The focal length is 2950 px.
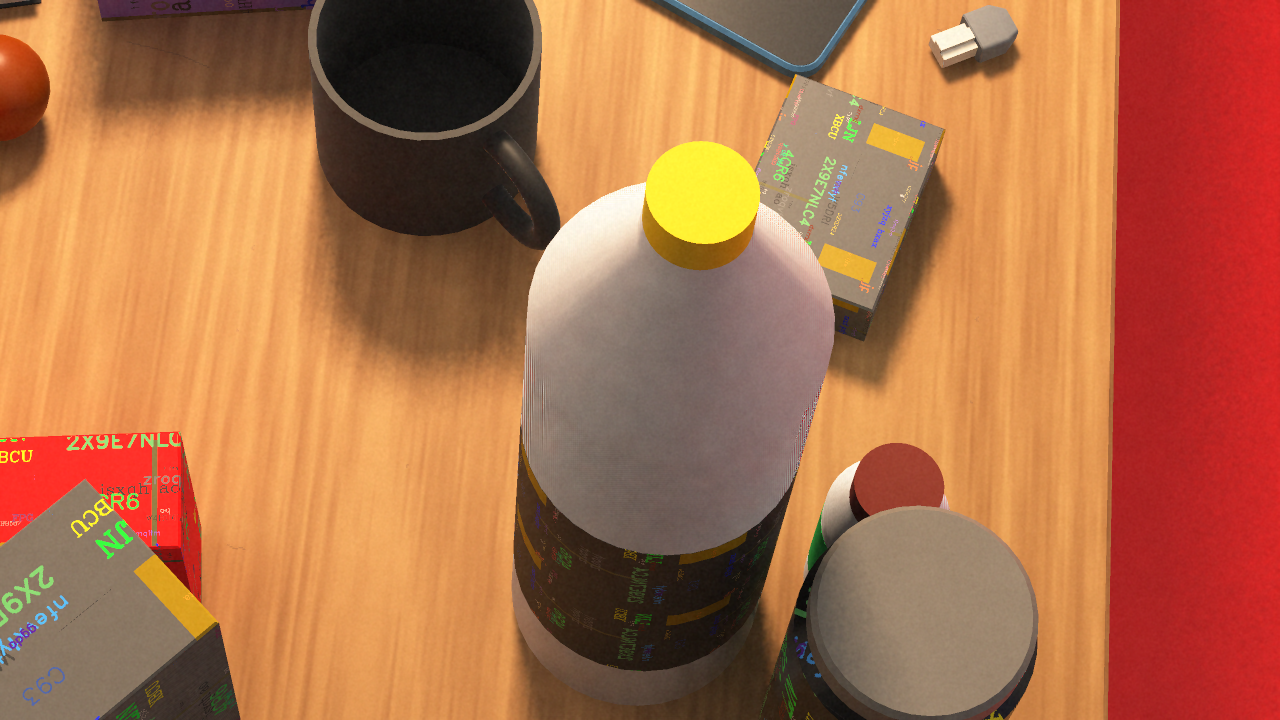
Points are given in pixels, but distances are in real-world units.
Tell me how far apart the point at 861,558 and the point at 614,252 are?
156 mm

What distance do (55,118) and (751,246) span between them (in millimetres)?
417

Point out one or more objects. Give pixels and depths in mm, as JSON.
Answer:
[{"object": "mug", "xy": [431, 92], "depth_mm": 1125}, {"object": "plug", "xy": [975, 37], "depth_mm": 1140}]

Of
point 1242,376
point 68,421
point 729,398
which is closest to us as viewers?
point 729,398

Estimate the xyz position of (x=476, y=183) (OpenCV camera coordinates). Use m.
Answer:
(-0.060, -0.064, 1.076)

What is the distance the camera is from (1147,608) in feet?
5.64

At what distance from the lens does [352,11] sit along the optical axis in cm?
108.8

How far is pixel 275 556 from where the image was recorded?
1.05m

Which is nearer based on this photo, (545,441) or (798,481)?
(545,441)

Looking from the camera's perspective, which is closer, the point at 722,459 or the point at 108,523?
the point at 722,459

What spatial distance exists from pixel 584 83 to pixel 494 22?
0.05m

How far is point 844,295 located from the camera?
1075 mm

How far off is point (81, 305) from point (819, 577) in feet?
1.08

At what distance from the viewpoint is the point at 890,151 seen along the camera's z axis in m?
1.10

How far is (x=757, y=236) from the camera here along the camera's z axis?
31.36 inches

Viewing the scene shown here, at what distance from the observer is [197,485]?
1.06 meters

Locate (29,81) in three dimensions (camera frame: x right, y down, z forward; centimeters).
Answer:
(-22.4, -10.2, 108.4)

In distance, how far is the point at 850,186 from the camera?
1.09 metres
